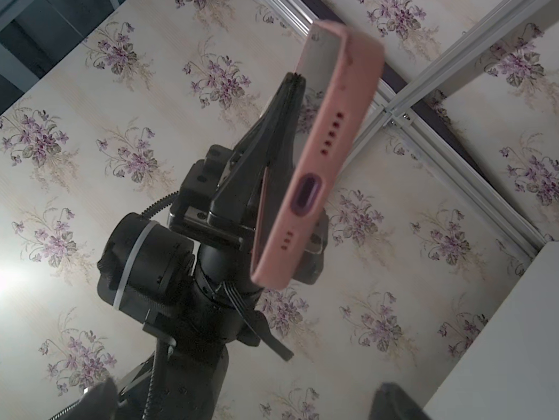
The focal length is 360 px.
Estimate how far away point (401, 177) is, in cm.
75.7
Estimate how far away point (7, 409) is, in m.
0.653
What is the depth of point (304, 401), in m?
0.692
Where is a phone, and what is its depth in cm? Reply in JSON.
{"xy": [342, 56], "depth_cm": 8.4}
